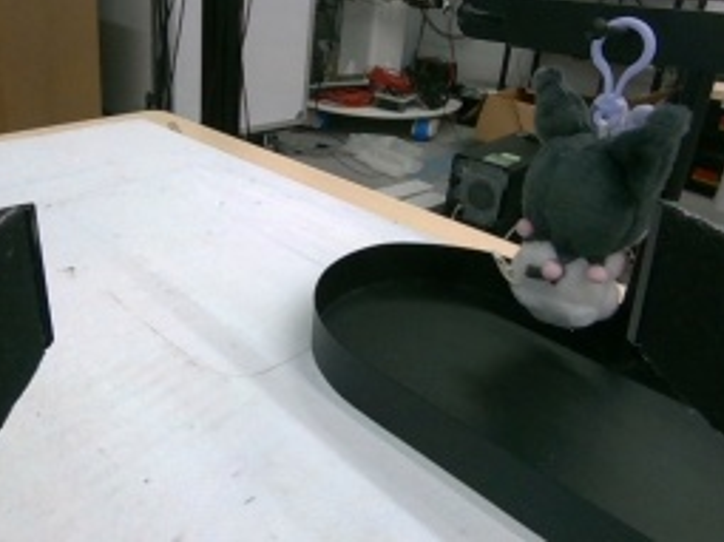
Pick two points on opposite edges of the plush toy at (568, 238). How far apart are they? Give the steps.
Real size: about 10.1 cm
Edges: (544, 318), (601, 131)
Size in the image = sqrt((601 - 544)^2 + (318 - 131)^2) = 195 px
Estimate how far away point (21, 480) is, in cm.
25.6
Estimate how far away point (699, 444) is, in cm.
29.3
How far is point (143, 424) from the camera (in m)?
0.290
